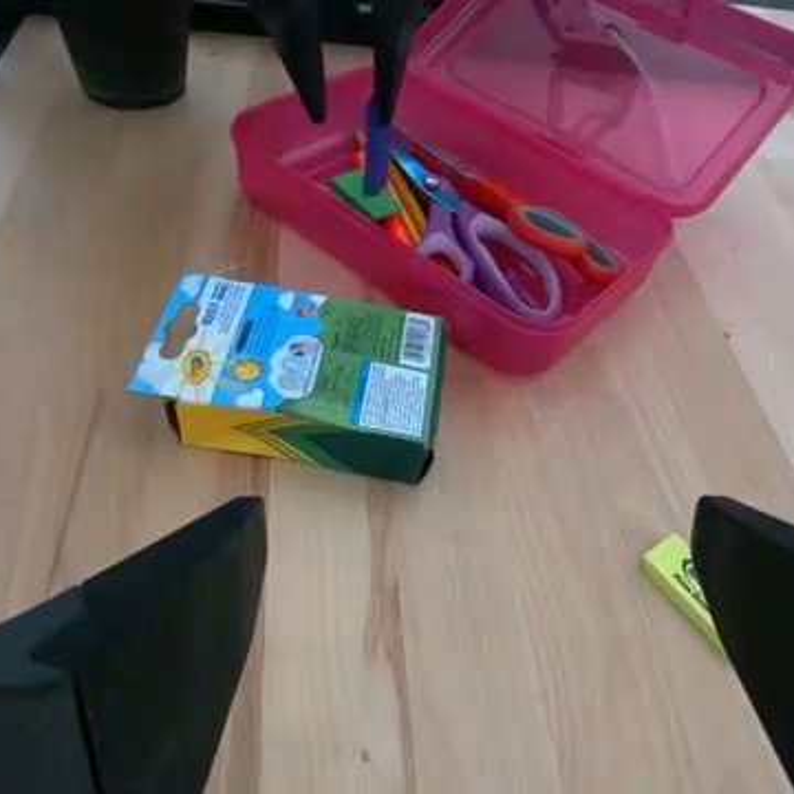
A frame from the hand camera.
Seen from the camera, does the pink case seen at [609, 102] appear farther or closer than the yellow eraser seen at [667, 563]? Farther.
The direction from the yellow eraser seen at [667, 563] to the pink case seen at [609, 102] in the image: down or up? Up.
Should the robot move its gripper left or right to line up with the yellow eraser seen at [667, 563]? Right.
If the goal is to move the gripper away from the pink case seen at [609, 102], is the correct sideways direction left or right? Left.
